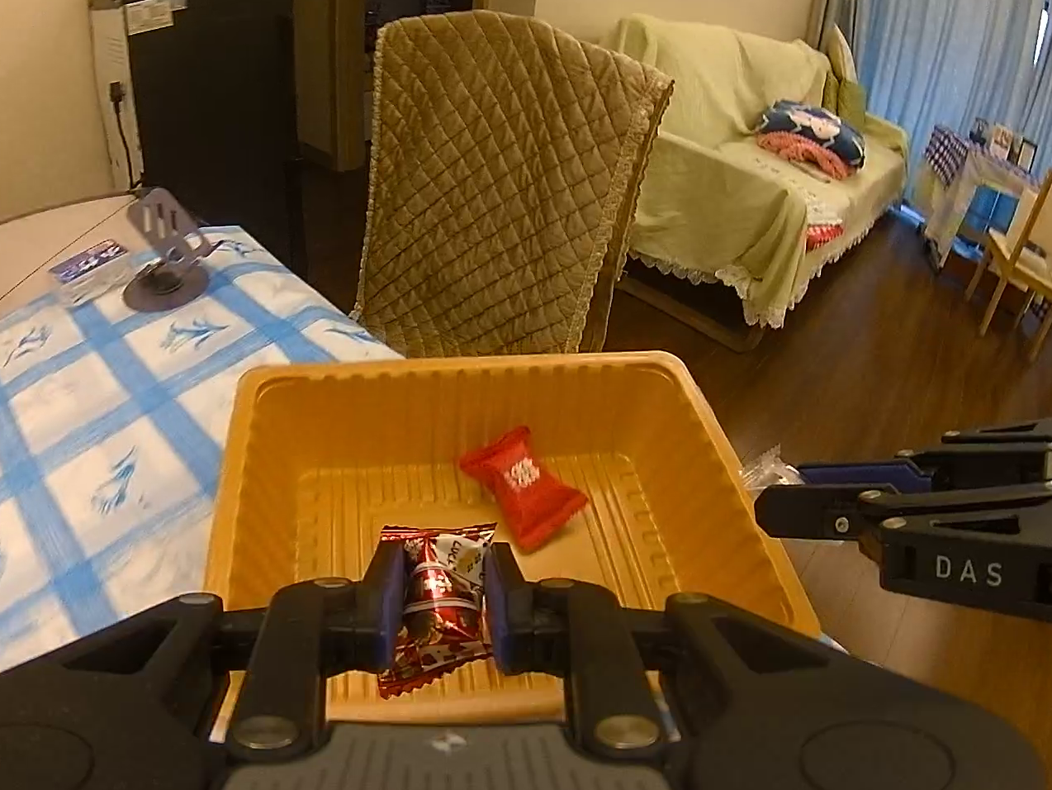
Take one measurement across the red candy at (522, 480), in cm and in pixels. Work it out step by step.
Real span: about 6.2 cm
Opposite edges: (494, 442), (557, 528)
Span in the image = sqrt((557 - 494)^2 + (528 - 442)^2) = 107 px
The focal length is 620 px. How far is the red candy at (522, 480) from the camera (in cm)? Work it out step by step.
Distance from the camera = focal length * real span / span in the image = 620 * 6.2 / 107 = 35.9 cm
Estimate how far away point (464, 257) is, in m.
0.876
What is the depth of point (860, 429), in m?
1.591
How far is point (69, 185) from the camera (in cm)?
100.5
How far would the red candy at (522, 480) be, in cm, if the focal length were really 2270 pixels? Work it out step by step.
Distance from the camera = focal length * real span / span in the image = 2270 * 6.2 / 107 = 131.5 cm
